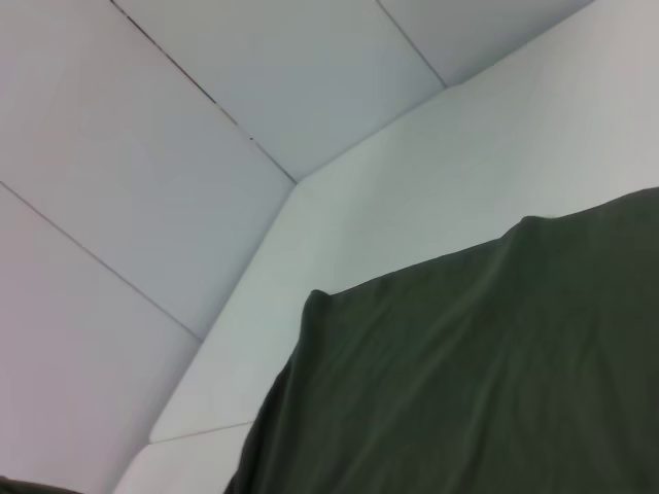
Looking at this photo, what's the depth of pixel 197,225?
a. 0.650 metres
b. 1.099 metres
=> b
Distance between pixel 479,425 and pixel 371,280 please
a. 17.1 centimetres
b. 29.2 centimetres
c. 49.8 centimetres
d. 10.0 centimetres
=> b
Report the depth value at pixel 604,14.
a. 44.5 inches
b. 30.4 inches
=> b
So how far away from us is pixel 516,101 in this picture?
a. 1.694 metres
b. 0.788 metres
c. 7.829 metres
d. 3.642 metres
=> b
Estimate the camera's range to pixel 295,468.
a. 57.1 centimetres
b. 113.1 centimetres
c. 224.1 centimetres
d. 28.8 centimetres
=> a
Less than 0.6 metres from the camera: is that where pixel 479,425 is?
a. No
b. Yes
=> b
